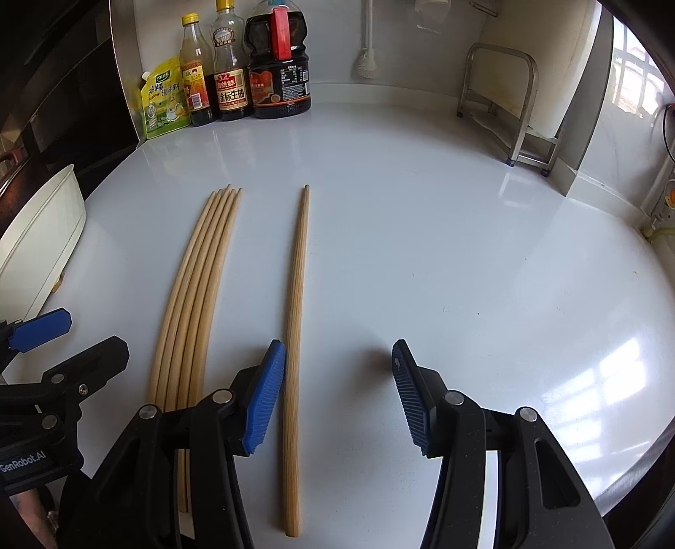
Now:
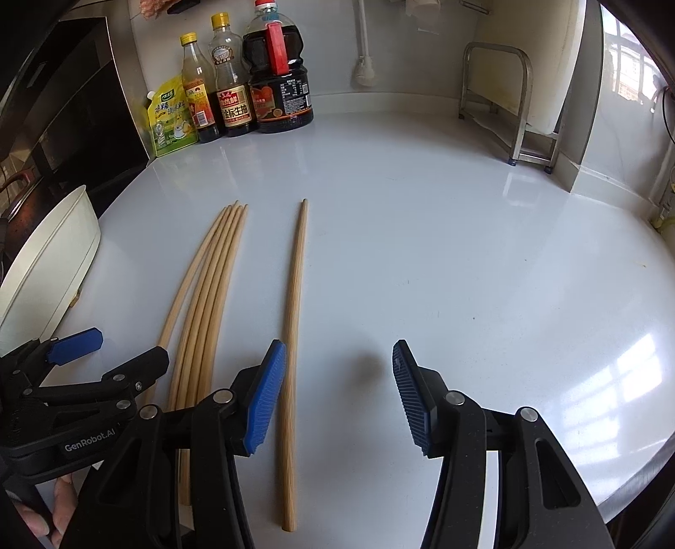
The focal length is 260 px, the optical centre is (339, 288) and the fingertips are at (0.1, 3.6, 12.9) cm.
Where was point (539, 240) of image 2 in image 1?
[536, 240]
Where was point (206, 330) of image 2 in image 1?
[198, 322]
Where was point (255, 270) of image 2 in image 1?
[250, 259]
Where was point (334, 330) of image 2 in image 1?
[337, 325]
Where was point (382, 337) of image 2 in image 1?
[384, 334]
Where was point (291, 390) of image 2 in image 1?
[293, 388]
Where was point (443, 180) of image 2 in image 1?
[444, 175]
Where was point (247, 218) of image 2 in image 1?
[240, 203]
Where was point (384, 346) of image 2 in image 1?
[387, 343]
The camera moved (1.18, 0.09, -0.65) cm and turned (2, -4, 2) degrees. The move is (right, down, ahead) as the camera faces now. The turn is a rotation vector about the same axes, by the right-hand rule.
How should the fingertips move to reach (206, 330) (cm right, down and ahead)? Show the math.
Match in image 1: (198, 322)
Lens distortion: large, but it has little effect on this depth
Without the rotation = (198, 322) rotated by (-2, 4, -2) degrees = (221, 334)
Shift in x = 221 - 206 = 15 px
Pixels from centre = 221 - 339 = -118 px
Depth = (focal length × move right - pixels from centre × move ahead) / shift = (260 × 1.18 - (-118) × (-0.65)) / 15 = (306.8 - 76.7) / 15 = 230.1 / 15 = 15.3 cm
Right of the camera ≈ -8.7 cm
Down from the camera ≈ 2.7 cm
From the fingertips = (right, down, depth) - fingertips = (-8.7, 2.7, 15.3) - (0.1, 3.6, 12.9) = (-8.8, -0.9, 2.4) cm
Would the fingertips close on that exact spot? no
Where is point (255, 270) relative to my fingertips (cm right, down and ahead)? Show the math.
Match in image 1: (250, 259)
Lens distortion: small
Without the rotation = (250, 259) rotated by (-2, 4, -2) degrees = (269, 271)
Shift in x = 269 - 255 = 14 px
Pixels from centre = 269 - 339 = -70 px
Depth = (focal length × move right - pixels from centre × move ahead) / shift = (260 × 1.18 - (-70) × (-0.65)) / 14 = (306.8 - 45.5) / 14 = 261.3 / 14 = 18.7 cm
Right of the camera ≈ -6.3 cm
Down from the camera ≈ -1.3 cm
From the fingertips = (right, down, depth) - fingertips = (-6.3, -1.3, 18.7) - (0.1, 3.6, 12.9) = (-6.4, -4.9, 5.8) cm
Would the fingertips close on that exact spot? no
